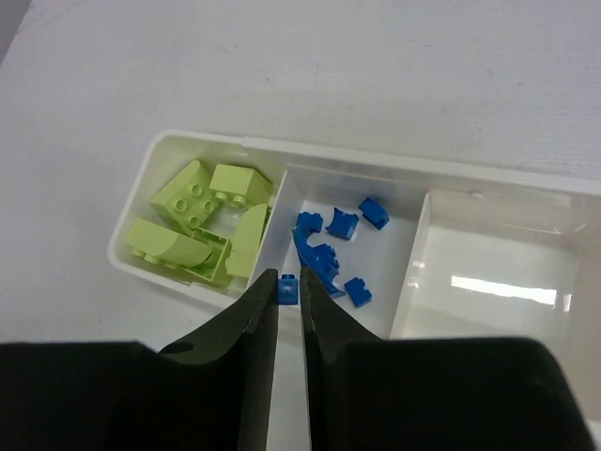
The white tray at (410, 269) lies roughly 8 centimetres from the fingertips.
